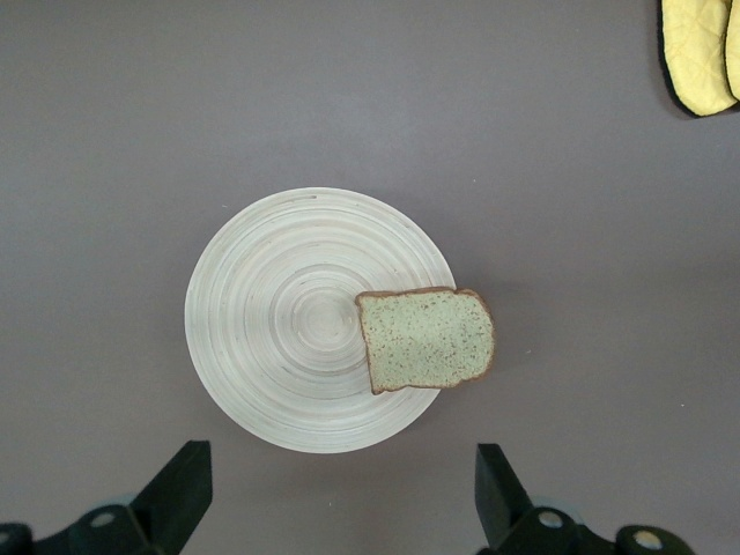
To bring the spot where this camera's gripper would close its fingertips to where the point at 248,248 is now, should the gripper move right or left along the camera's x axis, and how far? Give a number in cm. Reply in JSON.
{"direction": "left", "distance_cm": 12.5}

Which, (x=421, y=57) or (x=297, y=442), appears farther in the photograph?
(x=297, y=442)

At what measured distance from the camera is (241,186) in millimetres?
497

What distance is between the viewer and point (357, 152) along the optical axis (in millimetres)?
493

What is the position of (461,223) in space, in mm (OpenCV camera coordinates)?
(100, -67, 508)

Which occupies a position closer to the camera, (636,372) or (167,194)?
(167,194)

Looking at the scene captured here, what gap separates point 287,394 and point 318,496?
0.15 m

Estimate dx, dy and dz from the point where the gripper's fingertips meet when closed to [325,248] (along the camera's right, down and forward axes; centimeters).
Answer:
(-4.3, -10.0, 33.1)

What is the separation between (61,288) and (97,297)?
1.61 inches

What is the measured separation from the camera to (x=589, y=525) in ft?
1.88

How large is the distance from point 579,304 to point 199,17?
1.719 ft

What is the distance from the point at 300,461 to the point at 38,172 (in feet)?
1.46

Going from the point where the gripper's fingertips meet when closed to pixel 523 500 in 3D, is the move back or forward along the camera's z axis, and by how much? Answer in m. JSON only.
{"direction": "back", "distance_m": 0.048}

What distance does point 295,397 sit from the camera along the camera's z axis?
523 millimetres

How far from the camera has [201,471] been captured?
144 mm

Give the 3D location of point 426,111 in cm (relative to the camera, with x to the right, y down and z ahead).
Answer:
(5.7, -18.6, 48.7)

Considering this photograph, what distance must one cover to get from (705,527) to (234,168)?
73.9 centimetres

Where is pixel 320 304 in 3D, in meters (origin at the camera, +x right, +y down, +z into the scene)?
(-0.060, 0.025, 0.514)

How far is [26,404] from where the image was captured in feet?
1.74

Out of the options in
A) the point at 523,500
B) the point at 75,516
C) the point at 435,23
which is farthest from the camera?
the point at 75,516

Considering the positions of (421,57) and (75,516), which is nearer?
(421,57)

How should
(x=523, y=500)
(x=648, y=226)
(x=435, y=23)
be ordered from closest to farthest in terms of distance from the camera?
1. (x=523, y=500)
2. (x=435, y=23)
3. (x=648, y=226)

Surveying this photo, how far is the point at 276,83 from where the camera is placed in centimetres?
47.8

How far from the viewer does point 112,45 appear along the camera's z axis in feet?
1.53

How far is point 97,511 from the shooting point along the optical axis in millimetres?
105

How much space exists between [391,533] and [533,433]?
22.2cm

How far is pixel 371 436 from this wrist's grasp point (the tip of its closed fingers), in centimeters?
37.6
